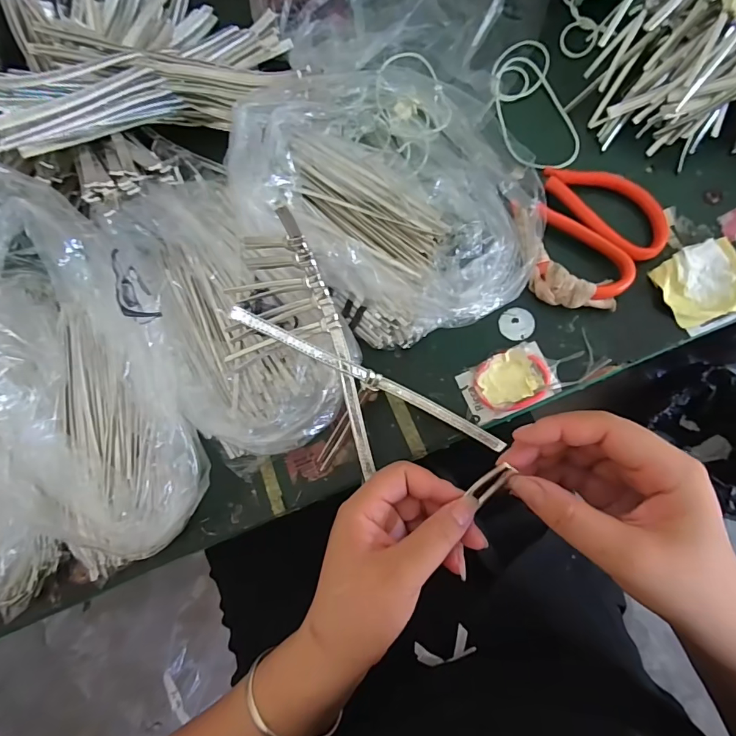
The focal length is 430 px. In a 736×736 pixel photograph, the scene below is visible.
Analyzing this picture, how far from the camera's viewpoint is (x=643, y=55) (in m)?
0.308

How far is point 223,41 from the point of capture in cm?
35.8

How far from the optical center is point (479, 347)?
319 mm

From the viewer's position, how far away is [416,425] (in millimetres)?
313

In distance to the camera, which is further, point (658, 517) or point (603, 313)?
point (603, 313)

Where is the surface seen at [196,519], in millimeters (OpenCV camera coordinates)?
(-128, 113, 320)

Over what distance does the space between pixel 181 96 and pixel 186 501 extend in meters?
0.310

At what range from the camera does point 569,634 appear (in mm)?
336

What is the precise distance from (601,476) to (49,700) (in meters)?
1.320

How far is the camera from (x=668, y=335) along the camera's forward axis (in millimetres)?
299

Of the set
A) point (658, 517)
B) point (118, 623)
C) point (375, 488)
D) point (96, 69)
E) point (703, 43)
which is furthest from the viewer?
point (118, 623)

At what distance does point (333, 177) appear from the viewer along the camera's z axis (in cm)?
33.2

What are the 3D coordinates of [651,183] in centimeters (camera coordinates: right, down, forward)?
(20.8, -13.5, 32.1)

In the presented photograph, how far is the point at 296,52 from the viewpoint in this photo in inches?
14.54

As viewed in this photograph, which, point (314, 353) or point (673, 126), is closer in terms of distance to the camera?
point (314, 353)

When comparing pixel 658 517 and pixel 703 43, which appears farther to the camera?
pixel 703 43

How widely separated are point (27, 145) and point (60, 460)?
218 millimetres

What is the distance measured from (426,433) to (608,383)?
826 millimetres

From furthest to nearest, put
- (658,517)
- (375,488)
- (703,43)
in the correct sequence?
(703,43) → (375,488) → (658,517)

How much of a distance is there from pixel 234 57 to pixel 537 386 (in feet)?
1.146

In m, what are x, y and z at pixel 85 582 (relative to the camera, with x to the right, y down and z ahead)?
(-0.212, 0.161, 0.321)

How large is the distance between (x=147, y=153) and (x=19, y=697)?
134.0 centimetres

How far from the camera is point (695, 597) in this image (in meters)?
0.201
